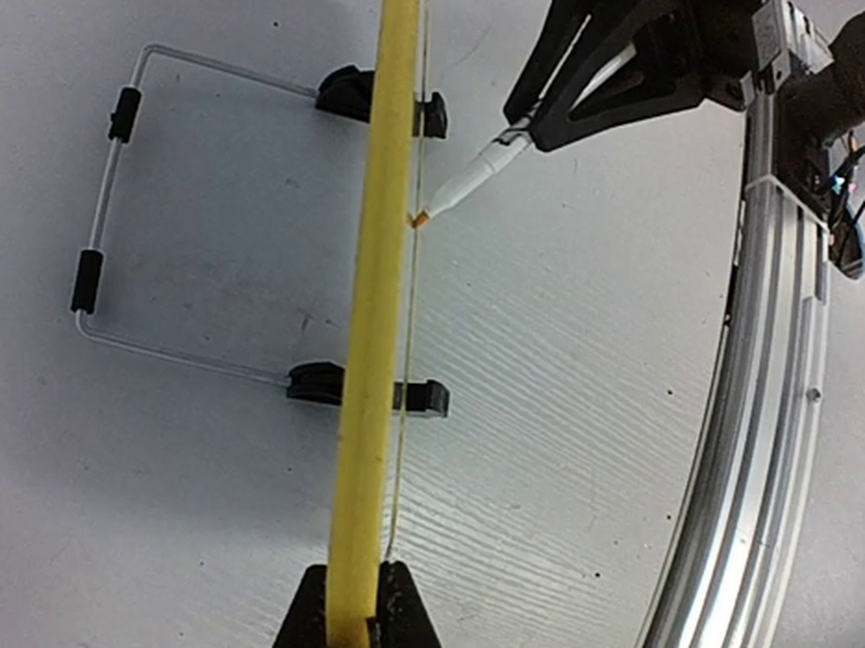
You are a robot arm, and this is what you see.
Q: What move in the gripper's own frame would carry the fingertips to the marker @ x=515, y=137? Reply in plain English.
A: Looks like 5.6 cm to the right, 3.3 cm up and 16.0 cm forward.
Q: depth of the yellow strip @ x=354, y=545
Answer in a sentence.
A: It's 6.3 cm away.
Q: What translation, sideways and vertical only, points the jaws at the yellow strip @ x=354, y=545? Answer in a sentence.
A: That's 0.1 cm to the left and 3.3 cm up.
